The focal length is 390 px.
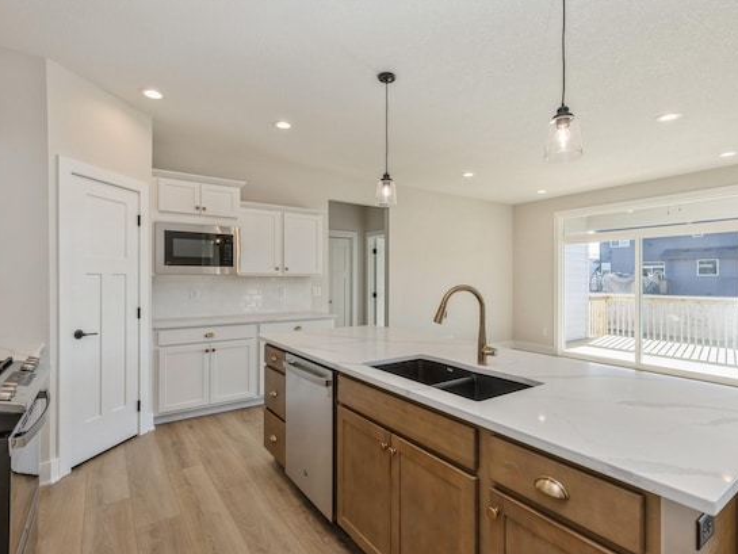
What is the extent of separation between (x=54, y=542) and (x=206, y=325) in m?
1.82

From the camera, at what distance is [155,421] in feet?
11.0

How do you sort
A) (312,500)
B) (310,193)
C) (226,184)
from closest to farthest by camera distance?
(312,500) < (226,184) < (310,193)

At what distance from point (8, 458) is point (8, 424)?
115 millimetres

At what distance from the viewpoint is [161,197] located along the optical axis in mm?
3395

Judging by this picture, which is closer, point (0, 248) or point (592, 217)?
point (0, 248)

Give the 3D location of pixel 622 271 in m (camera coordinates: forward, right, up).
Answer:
(5.53, 3.64, 0.08)

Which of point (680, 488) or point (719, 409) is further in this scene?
point (719, 409)

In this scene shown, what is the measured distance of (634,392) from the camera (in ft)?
4.46

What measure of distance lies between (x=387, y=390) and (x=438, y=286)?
4.56 meters

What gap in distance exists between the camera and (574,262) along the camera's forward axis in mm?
6140

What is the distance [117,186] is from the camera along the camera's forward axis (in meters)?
2.91

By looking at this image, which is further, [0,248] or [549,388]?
[0,248]

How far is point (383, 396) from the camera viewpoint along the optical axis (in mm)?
1573

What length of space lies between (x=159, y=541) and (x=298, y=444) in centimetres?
77

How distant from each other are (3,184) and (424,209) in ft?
15.2

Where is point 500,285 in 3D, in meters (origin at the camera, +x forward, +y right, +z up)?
(6.85, 2.33, -0.15)

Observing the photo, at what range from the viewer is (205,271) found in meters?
3.61

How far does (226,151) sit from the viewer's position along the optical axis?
4.10 meters

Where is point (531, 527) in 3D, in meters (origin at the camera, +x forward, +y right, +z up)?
(1.04, 0.44, -0.68)

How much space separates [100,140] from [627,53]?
3.47 m

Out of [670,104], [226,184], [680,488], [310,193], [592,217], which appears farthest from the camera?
[592,217]

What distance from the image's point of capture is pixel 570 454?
92 cm
